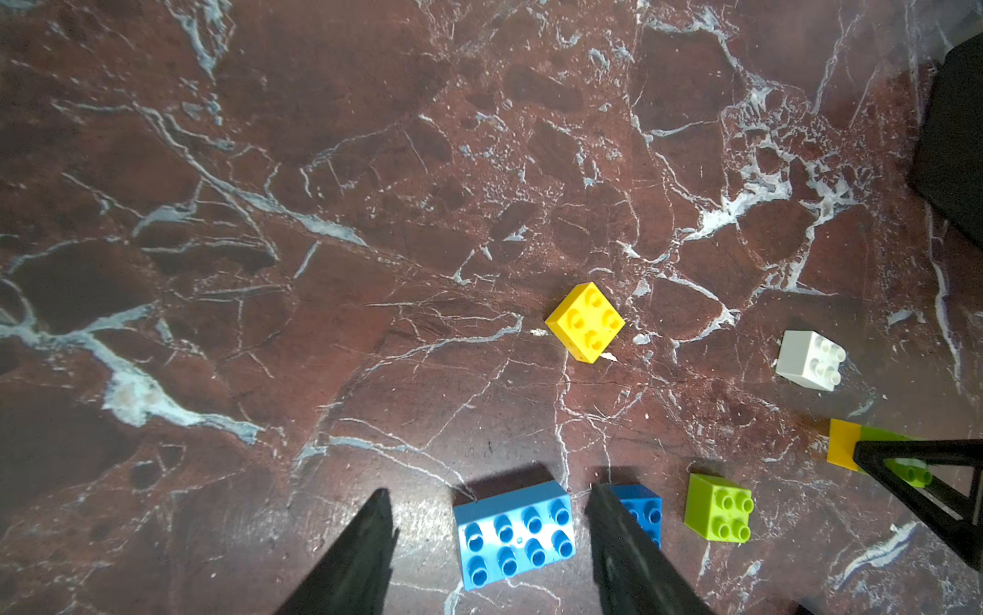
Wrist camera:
What planar nudge makes the fingers point straight at the light-blue brick at (513, 533)?
(a) 12 mm right, 91 mm up
(b) 12 mm right, 91 mm down
Answer:
(b)
Forward gap along the gripper's axis between gripper tips and the light-blue brick at (513, 533)?
(a) 27 mm
(b) 82 mm
(c) 16 mm
(d) 47 mm
Answer:
(d)
